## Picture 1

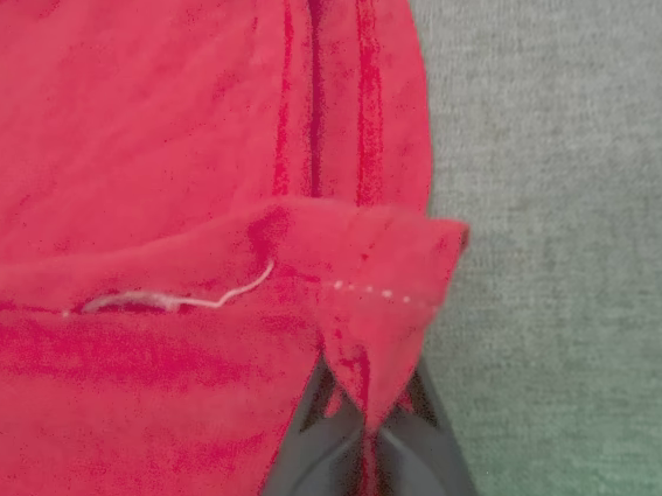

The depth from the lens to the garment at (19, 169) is 0.17 m.
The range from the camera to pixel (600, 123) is 0.13 m.
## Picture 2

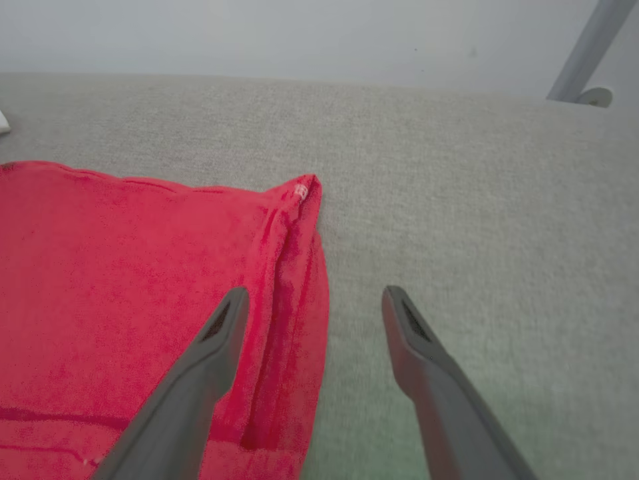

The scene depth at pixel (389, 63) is 0.43 m.
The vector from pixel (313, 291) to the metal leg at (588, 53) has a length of 0.46 m.
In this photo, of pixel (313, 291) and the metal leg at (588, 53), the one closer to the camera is pixel (313, 291).
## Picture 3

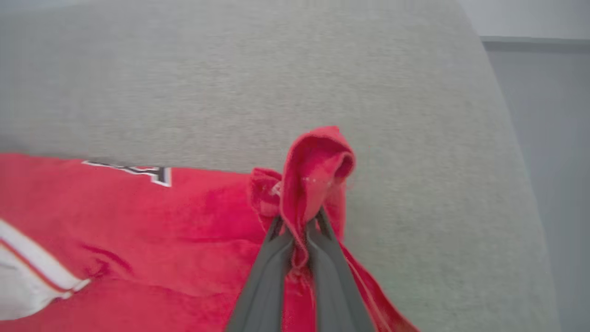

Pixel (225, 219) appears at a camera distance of 0.16 m.
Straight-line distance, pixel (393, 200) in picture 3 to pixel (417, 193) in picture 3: 0.02 m.
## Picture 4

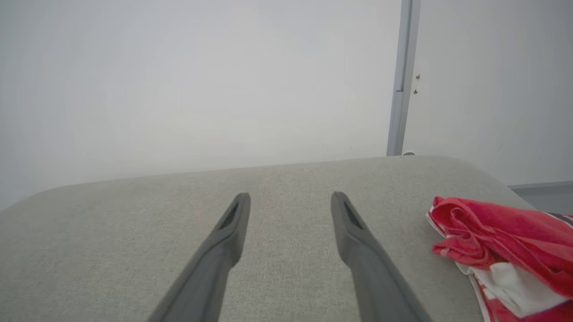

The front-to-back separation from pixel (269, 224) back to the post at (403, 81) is 0.26 m.
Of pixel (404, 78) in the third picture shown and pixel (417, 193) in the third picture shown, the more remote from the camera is pixel (404, 78) in the third picture shown.
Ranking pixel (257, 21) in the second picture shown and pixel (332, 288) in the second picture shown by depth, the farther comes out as pixel (257, 21) in the second picture shown.
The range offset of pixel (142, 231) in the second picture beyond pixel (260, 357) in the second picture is 0.04 m.
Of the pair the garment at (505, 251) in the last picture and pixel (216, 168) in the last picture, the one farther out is pixel (216, 168) in the last picture.
